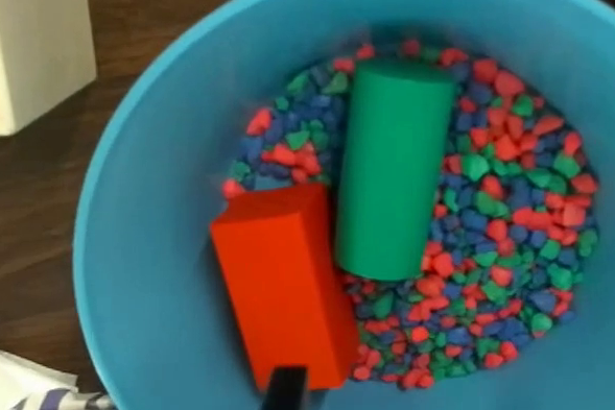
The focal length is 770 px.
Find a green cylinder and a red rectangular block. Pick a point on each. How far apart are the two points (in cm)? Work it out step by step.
Green cylinder: at (394, 174), depth ≈ 21.8 cm
Red rectangular block: at (284, 288), depth ≈ 22.9 cm
Difference in the image plane ≈ 4.6 cm
Depth difference = 22.9 − 21.8 = 1.1 cm
Straight-line distance = √(difference in the image plane² + depth difference²) = √(4.6² + 1.1²) = 4.7 cm
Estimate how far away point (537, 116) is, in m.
0.234
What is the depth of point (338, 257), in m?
0.236
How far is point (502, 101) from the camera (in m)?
0.232
